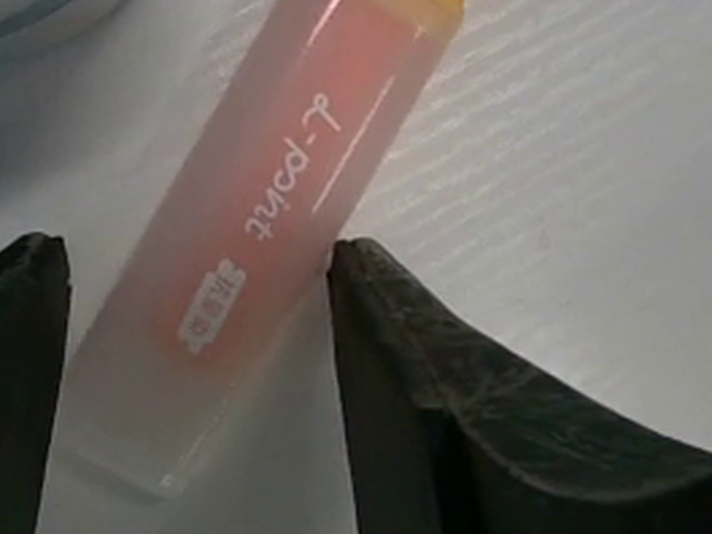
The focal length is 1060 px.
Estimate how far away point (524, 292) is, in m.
0.158
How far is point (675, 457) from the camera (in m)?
0.073
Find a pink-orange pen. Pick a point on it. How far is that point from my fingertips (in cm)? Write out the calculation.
Where the fingertips would meet: pixel (192, 257), depth: about 14.9 cm
Pink-orange pen: pixel (254, 214), depth: about 14.0 cm
Ahead = object depth - fingertip depth = 14.0 - 14.9 = -0.9 cm
Right of the fingertips: about 0.9 cm
Down from the fingertips: about -0.7 cm
Distance = sqrt(ahead^2 + right^2 + down^2) = sqrt((-0.9)^2 + 0.9^2 + (-0.7)^2) = 1.5 cm
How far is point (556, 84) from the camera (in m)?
0.157
